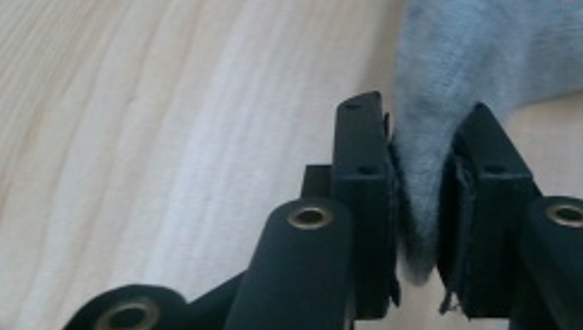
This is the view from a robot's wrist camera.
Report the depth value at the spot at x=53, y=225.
168 millimetres.
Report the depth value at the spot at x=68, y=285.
157 millimetres.
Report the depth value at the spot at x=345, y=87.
165 millimetres.
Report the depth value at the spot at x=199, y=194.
160 millimetres.
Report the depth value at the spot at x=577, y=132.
138 millimetres.
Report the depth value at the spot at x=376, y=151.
86 millimetres.
